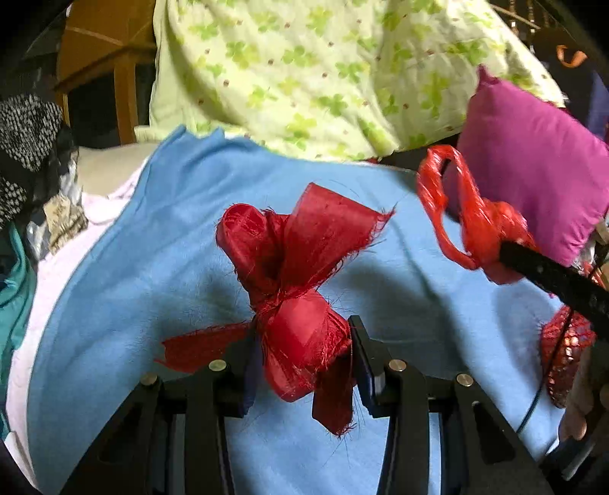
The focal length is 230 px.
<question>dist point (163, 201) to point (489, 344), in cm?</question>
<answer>56.3</answer>
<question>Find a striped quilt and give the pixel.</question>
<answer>not in view</answer>
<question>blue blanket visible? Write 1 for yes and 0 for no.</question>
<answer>1</answer>
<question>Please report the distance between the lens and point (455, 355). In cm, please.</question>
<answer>19.5</answer>
